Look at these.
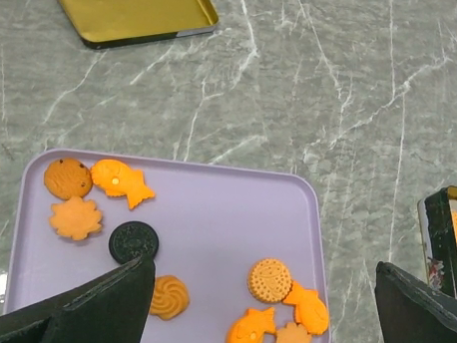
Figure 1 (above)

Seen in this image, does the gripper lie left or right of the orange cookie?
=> right
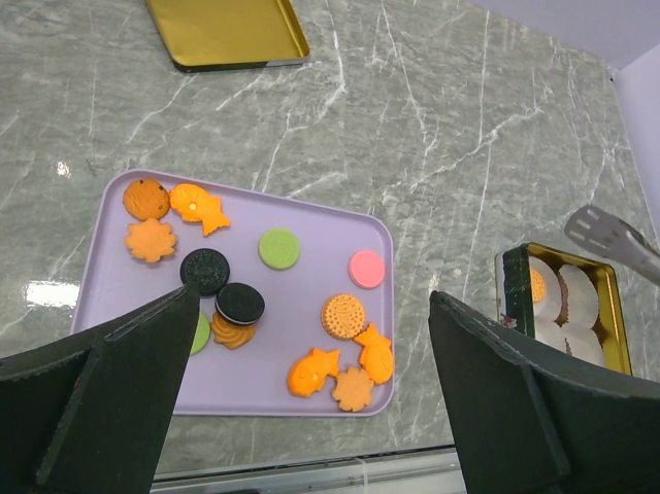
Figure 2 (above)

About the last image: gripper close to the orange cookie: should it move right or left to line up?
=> left
